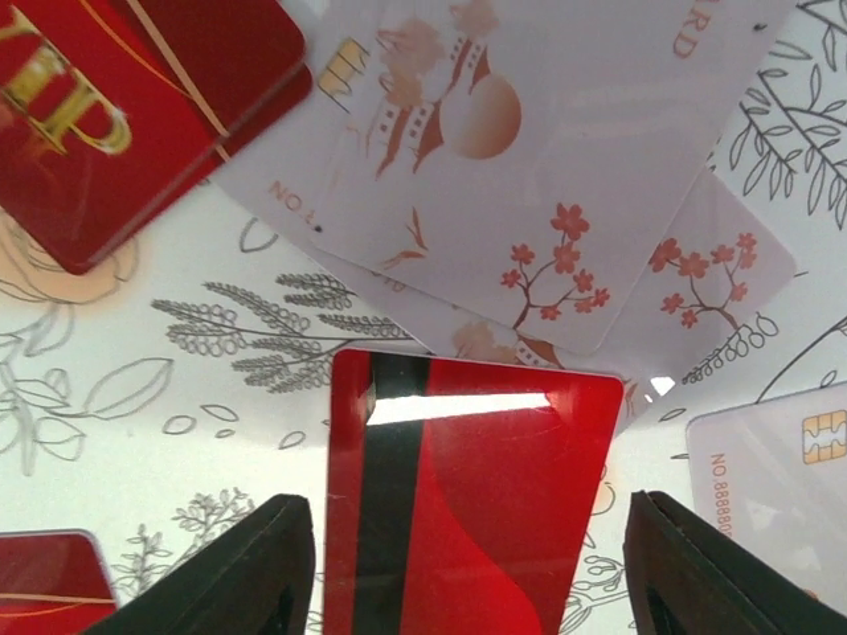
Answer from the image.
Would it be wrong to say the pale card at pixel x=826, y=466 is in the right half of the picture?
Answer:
no
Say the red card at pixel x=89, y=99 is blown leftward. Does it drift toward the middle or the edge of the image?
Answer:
the edge
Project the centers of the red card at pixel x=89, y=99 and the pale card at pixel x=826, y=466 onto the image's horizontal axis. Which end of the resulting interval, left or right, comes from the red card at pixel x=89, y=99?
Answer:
left
